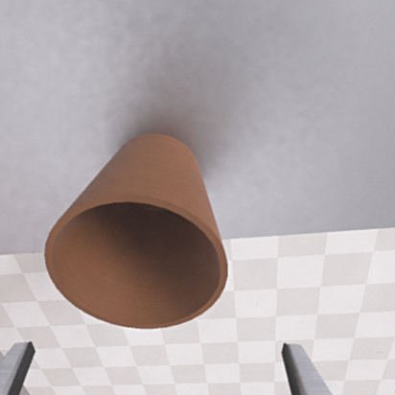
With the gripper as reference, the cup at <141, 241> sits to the left.
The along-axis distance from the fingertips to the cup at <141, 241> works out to 3.3 in.
